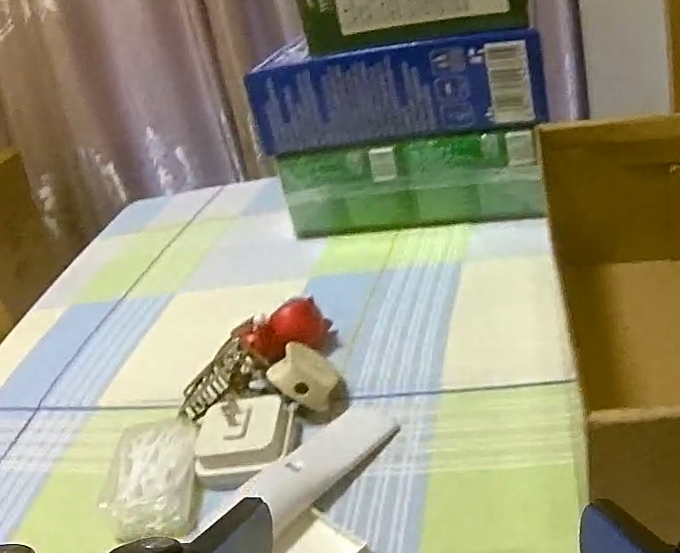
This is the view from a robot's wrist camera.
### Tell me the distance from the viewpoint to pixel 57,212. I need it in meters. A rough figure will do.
2.01 m.

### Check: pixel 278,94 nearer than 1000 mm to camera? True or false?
True.

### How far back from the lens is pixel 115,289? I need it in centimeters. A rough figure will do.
73 cm.

